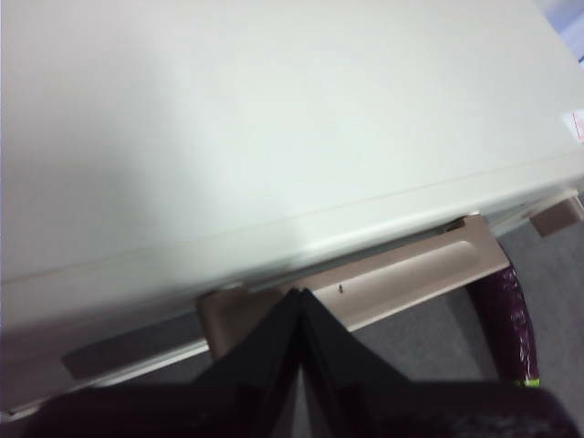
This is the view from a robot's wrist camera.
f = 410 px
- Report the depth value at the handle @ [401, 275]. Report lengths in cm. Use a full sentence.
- Relative to the camera, the handle @ [401, 275] sits at a depth of 15.5 centimeters.
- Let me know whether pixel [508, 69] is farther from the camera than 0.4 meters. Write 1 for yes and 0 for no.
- 0
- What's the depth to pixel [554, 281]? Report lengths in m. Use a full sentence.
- The estimated depth of pixel [554, 281] from the camera is 0.465 meters.
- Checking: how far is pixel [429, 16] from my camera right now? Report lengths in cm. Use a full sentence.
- The distance from the camera to pixel [429, 16] is 21.3 centimeters.
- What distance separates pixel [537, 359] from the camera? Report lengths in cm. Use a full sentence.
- The z-distance from the camera to pixel [537, 359] is 40.6 centimeters.
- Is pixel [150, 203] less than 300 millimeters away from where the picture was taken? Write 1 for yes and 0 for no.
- 1
